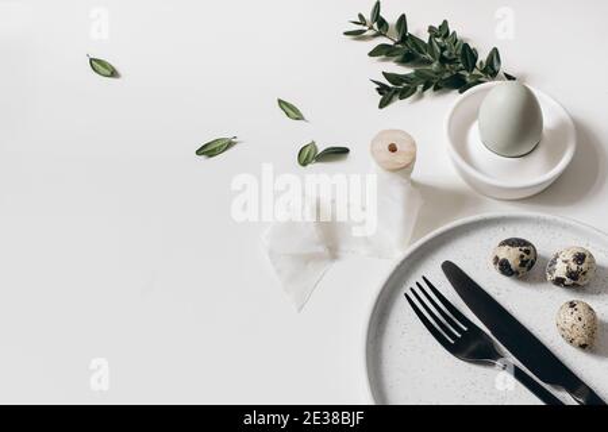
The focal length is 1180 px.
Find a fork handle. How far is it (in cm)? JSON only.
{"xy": [533, 385], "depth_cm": 84.0}
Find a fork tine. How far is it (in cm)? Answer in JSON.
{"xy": [430, 326], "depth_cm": 87.1}
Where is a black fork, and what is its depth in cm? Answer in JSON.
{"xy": [466, 338], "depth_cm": 86.3}
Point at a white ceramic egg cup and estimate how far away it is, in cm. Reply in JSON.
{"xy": [503, 168], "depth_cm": 92.1}
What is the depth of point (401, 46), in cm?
100.0
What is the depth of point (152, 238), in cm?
94.9
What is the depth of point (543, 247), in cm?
89.3
